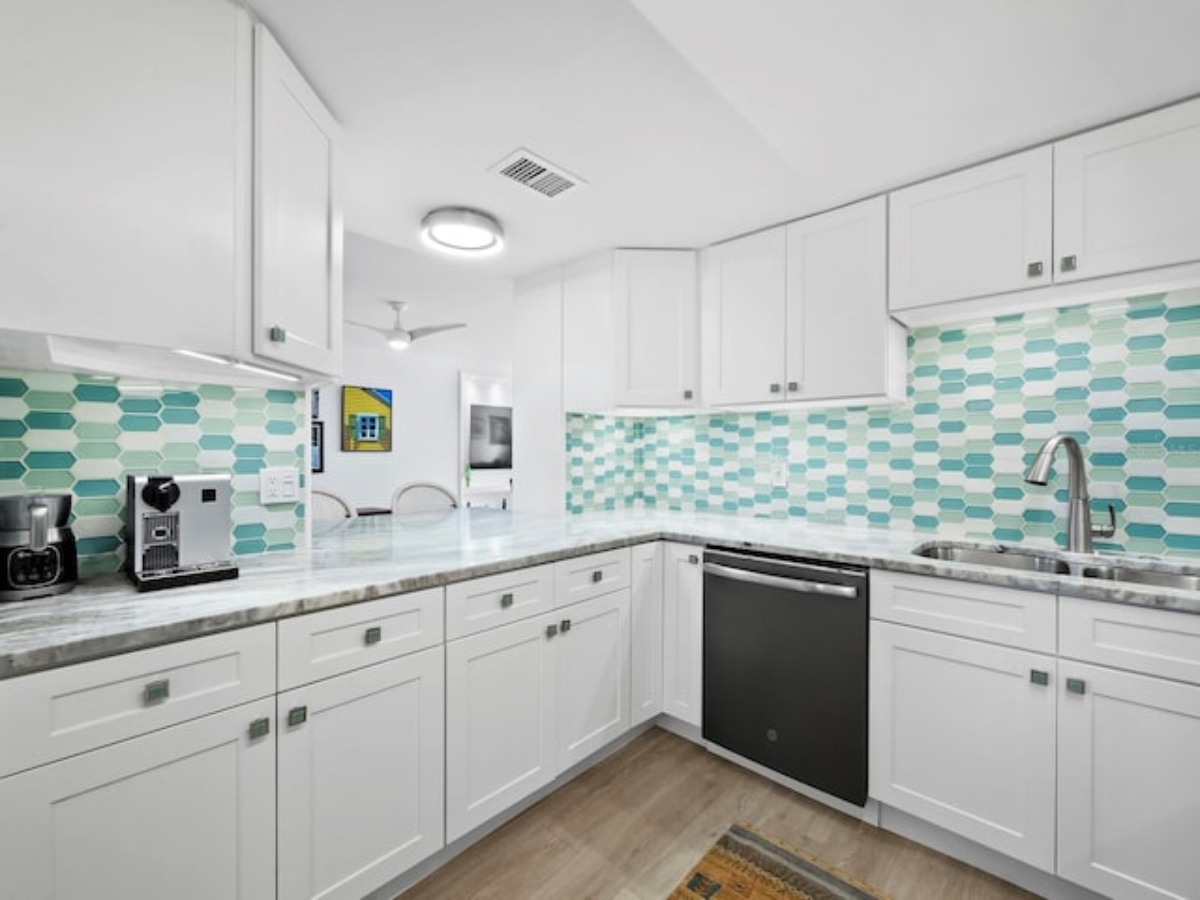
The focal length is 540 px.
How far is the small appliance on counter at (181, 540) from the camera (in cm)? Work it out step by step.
Endpoints: (181, 474), (181, 586)
Actual size ≈ 27.6 cm
Size in pixels = 586 − 474 = 112 px
Distance from the camera = focal length × actual size ÷ size in pixels = 540 × 27.6 ÷ 112 = 133.1 cm
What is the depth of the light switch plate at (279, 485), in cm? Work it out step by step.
Endpoints: (259, 485), (300, 485)
Actual size ≈ 13.1 cm
Size in pixels = 300 − 259 = 41 px
Distance from the camera = focal length × actual size ÷ size in pixels = 540 × 13.1 ÷ 41 = 172.5 cm
